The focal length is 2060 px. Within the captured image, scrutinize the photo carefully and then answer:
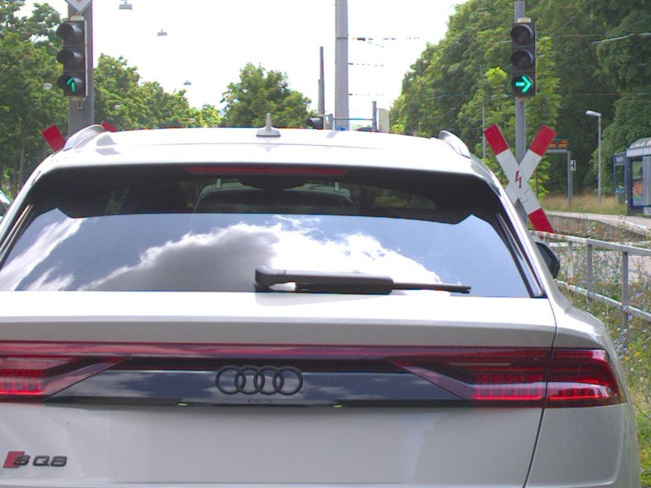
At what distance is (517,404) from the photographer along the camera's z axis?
15.8 ft

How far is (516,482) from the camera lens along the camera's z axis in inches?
187

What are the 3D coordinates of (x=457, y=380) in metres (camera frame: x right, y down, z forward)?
(0.31, 0.31, 4.76)

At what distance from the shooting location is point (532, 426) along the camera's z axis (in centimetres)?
475

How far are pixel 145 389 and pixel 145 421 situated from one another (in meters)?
0.10

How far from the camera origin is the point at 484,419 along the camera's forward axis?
4.75 m

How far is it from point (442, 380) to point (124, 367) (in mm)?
733

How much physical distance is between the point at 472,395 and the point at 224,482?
0.61 m

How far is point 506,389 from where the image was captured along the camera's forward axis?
492 cm

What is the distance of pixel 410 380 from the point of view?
4.81 meters

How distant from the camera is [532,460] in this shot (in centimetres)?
472

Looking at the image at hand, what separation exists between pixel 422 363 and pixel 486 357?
0.17 m

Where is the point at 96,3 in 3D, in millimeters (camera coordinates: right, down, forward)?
(-2471, -2577, 22206)

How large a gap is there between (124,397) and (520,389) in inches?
36.8

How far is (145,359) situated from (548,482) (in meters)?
0.97

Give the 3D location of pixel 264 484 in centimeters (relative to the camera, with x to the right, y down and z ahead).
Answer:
(-14, 54, 470)

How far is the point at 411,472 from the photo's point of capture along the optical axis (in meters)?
4.72

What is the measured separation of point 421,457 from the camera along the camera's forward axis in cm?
471
